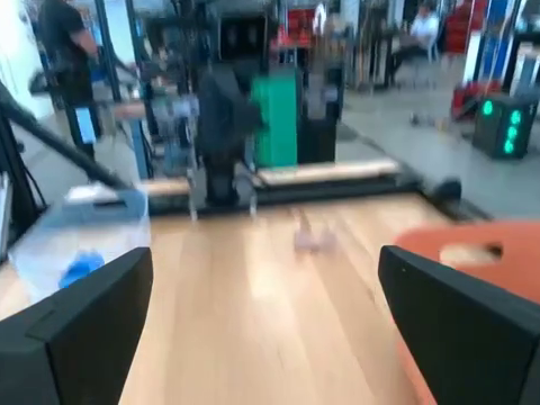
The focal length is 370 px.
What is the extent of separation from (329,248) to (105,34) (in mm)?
1977

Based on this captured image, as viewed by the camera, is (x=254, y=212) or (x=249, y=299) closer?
(x=249, y=299)

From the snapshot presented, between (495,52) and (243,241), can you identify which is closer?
(243,241)

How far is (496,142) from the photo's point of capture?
10.900 feet

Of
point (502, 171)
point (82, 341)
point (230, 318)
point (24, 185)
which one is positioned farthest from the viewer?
point (502, 171)

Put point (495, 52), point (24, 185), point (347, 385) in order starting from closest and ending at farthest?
point (347, 385), point (24, 185), point (495, 52)

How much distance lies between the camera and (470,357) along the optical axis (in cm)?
7.5

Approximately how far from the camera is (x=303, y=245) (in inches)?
21.62

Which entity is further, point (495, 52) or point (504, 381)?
point (495, 52)

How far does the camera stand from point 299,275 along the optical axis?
48.4 centimetres

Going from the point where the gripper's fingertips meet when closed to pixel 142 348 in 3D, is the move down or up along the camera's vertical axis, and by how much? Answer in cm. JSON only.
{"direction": "down", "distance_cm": 13.7}

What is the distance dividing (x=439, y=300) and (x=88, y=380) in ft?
0.247

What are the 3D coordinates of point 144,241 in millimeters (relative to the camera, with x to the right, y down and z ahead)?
(-190, 58, 530)

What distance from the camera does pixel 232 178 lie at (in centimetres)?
65.5

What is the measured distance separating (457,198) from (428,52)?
16.921ft

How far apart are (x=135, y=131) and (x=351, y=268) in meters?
1.685

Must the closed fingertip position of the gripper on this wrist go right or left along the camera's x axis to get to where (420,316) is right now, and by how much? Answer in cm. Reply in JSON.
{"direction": "right", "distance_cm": 3.5}

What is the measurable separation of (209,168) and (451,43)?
213.91 inches

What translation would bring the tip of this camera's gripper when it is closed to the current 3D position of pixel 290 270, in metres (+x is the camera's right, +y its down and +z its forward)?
(0.026, 0.074, 0.385)

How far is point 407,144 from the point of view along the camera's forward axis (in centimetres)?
374.3

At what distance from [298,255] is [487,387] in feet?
1.495

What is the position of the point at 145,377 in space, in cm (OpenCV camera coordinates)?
(-12.1, 17.0, 34.1)

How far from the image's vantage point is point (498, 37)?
3.857 meters

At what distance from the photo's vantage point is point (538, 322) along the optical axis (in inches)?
2.56

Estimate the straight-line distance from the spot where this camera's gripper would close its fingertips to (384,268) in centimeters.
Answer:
3.2

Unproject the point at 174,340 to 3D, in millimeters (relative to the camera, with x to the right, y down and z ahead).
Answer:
(-103, 149, 383)

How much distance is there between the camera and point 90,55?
1.895m
